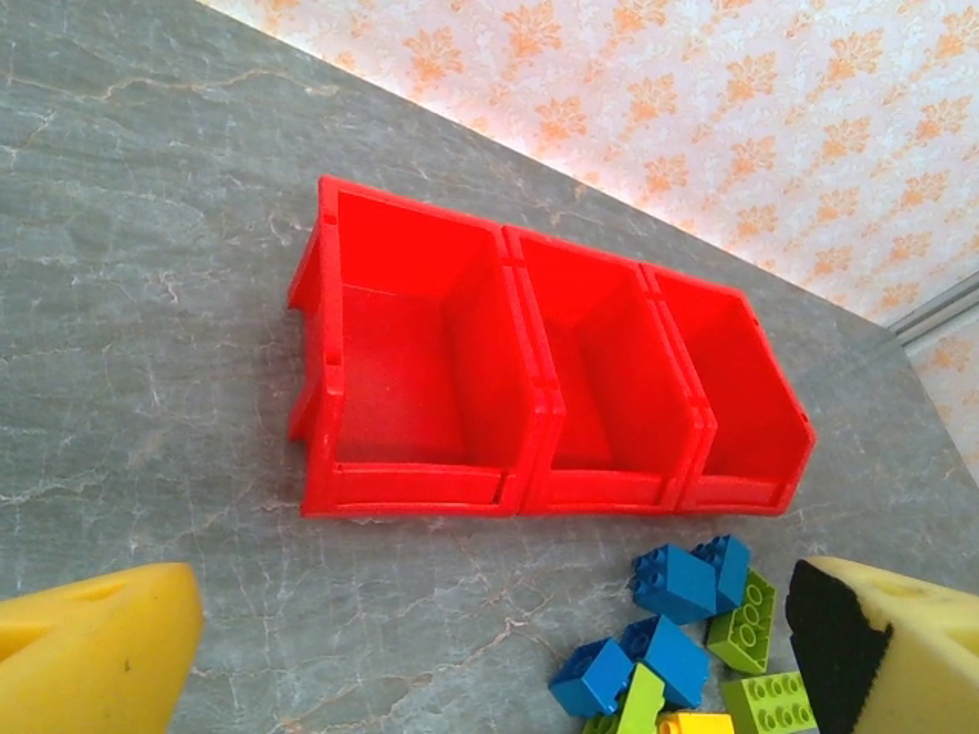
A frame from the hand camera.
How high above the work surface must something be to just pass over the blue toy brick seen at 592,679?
0.032 metres.
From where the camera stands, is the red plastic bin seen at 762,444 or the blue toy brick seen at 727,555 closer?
The blue toy brick.
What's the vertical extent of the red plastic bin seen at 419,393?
0.080 metres.
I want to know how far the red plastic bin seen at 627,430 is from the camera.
0.428 metres.
